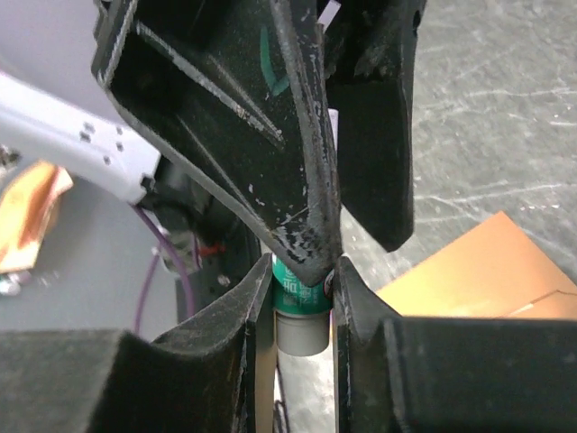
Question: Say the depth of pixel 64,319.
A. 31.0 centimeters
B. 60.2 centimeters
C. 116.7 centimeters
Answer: B

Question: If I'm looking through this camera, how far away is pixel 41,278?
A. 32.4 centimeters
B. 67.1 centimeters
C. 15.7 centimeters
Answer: B

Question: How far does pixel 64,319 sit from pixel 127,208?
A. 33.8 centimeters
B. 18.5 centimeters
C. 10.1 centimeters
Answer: B

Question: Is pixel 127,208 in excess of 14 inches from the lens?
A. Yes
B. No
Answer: A

